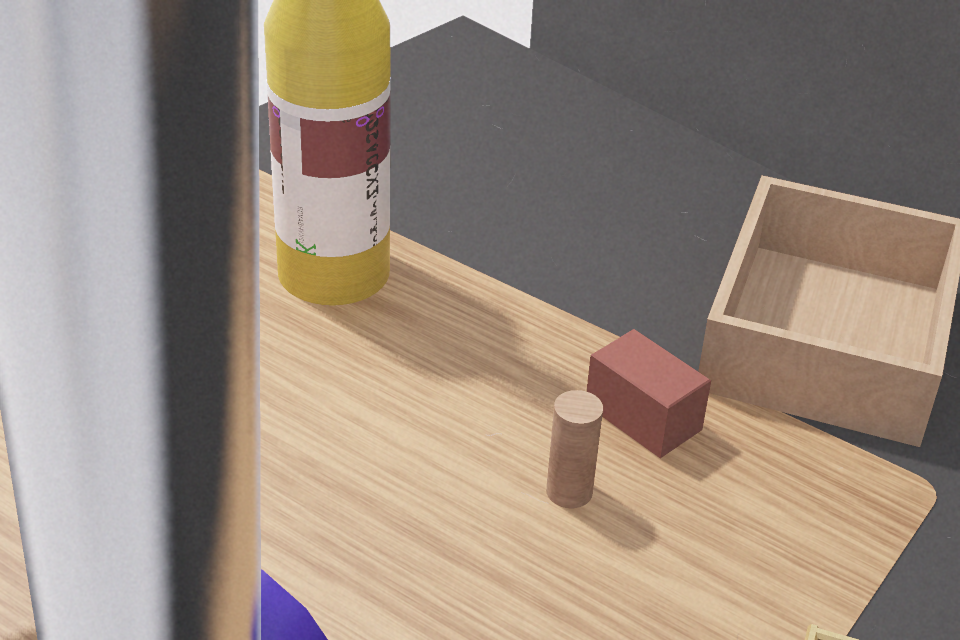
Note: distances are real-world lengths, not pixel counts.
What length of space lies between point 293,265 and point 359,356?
3.13 inches

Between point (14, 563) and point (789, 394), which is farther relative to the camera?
point (789, 394)

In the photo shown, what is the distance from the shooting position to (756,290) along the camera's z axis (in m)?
1.019

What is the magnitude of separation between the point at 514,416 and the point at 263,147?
347 millimetres

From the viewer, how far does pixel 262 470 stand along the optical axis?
0.872 m

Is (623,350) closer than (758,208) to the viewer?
Yes

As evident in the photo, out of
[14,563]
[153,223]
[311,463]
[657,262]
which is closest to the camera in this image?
[153,223]

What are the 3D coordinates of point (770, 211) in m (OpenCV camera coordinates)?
(0.200, -0.075, 1.036)

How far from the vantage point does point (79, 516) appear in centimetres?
46.0

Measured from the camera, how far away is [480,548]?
32.75 inches

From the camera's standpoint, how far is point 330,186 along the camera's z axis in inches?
36.76

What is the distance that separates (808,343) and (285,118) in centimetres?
34.2

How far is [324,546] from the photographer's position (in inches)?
32.62

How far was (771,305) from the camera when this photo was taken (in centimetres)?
100.7

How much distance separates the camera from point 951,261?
0.962 meters

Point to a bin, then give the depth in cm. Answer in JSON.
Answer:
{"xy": [836, 296], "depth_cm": 101.7}

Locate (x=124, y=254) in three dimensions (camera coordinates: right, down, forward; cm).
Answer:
(-9.3, -1.7, 39.3)

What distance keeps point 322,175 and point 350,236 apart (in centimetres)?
5.1
